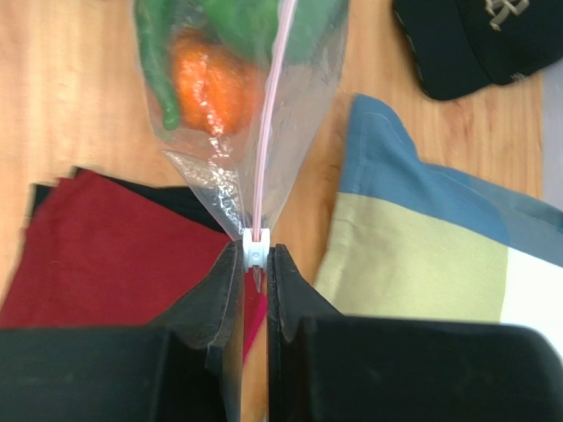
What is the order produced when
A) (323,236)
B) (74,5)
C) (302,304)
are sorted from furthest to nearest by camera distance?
(323,236)
(74,5)
(302,304)

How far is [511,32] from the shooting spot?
48.1 centimetres

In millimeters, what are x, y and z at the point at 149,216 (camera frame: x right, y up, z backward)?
(-124, -6, -370)

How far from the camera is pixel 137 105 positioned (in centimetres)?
39.2

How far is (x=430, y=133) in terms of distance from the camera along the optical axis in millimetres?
524

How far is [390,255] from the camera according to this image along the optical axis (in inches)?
14.83

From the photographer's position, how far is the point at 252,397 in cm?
11.0

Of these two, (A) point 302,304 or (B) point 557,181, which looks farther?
(B) point 557,181

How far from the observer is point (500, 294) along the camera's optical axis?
37.1 cm

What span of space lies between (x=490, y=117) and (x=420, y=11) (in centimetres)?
17.8

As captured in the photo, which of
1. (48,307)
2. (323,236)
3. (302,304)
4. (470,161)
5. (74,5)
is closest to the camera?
(302,304)

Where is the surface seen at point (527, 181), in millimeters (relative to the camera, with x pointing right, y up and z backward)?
(344, 42, -587)

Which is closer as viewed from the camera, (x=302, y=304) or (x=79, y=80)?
(x=302, y=304)

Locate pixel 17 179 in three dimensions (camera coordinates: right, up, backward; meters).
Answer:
(-0.244, 0.029, -0.353)

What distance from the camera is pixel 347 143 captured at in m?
0.41

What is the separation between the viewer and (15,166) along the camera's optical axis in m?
0.35

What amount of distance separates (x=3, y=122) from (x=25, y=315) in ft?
0.58

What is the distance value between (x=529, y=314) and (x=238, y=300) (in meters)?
0.38

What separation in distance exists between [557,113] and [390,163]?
341mm

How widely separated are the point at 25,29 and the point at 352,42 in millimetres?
347

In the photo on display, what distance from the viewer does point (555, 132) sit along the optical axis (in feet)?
1.90

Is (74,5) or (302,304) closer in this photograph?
(302,304)

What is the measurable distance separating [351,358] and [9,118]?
0.42 metres
